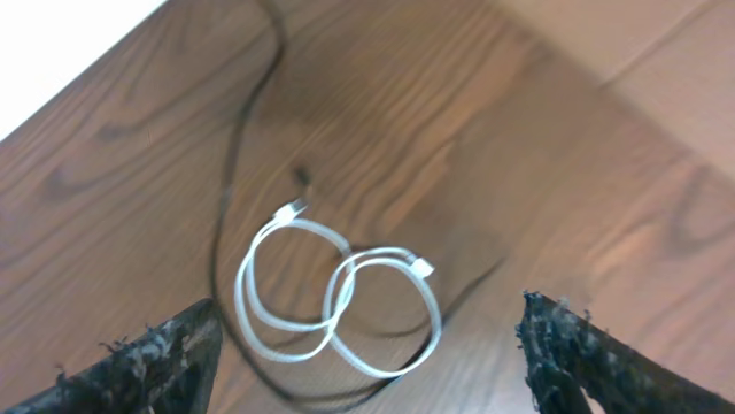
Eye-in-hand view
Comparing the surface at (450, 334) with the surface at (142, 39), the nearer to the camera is the surface at (450, 334).
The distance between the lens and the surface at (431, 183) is 14.5 in.
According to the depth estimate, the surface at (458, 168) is 14.6 in from the camera.
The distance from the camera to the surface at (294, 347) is 13.3 in.
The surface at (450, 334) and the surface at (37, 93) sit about 18.5 in from each other.
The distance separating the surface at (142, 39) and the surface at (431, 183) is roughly 13.7 in.
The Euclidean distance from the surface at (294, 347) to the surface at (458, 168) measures 9.1 in.
